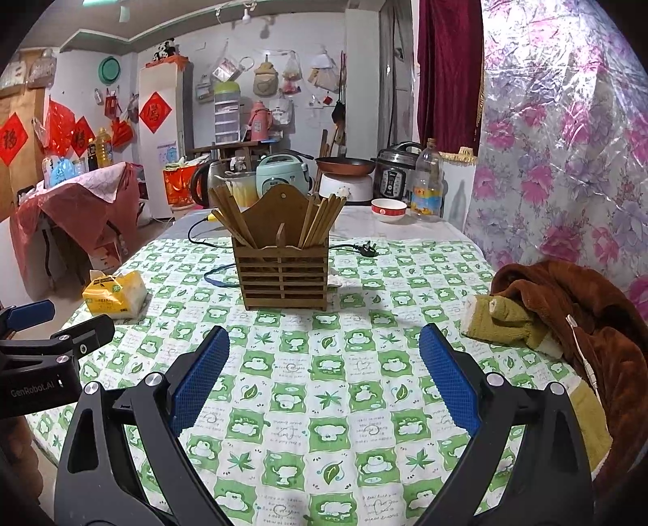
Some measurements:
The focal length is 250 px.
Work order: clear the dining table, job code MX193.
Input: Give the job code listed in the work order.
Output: The job code is MX193.
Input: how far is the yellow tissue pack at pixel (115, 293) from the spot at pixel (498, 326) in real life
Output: Roughly 65.5 centimetres.
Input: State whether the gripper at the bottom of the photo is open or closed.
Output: Open, jaws apart
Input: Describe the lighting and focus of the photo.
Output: The scene is brightly and fairly evenly lit, and the tabletop is in reasonably clear focus.
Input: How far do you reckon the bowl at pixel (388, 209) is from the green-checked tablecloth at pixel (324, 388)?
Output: About 61.1 centimetres, straight-line.
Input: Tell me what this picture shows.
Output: A gripper with blue pads reaches over a table in a home, with a wooden holder of utensils, kitchen appliances and a brown garment on it, and red decorations and a floral curtain behind.
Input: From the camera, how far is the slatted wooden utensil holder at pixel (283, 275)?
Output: Around 38.2 centimetres.
